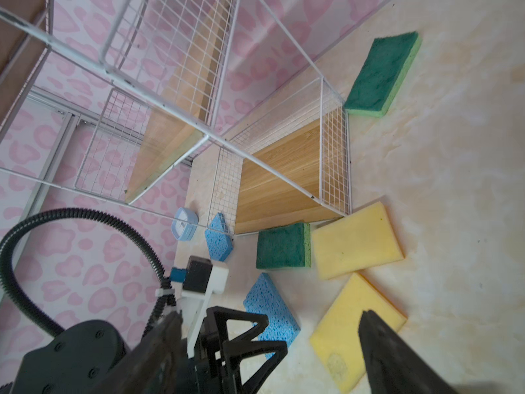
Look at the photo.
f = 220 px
Q1. Which way should I jog the tool to line it up with the pale yellow sponge at pixel (355, 244), left or right?
A1. Right.

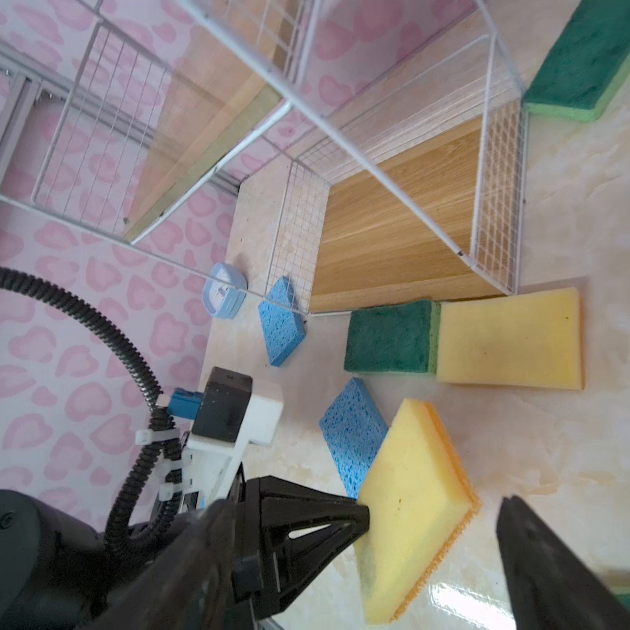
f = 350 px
Q2. Which way should I jog the tool to line it up with the pale yellow sponge at pixel (417, 493), left or right?
A2. Right.

